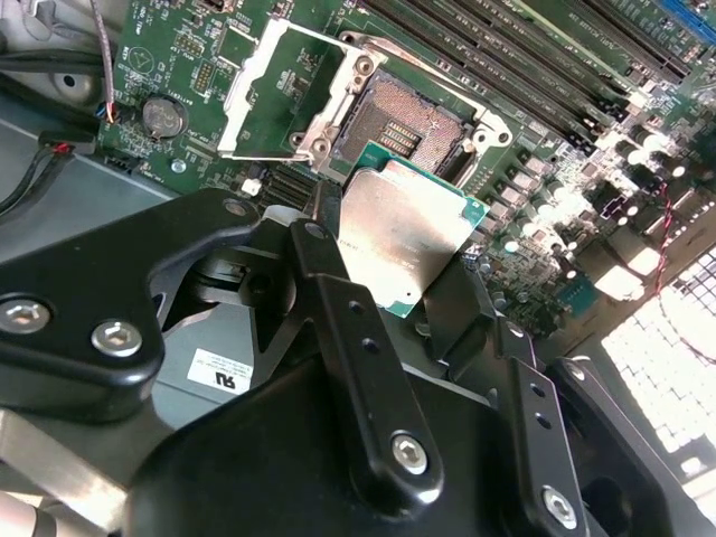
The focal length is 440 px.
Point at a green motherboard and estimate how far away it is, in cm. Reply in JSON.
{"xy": [600, 86], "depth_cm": 21.5}
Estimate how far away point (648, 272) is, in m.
0.248
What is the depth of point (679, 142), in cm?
23.3
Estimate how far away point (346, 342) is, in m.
0.075
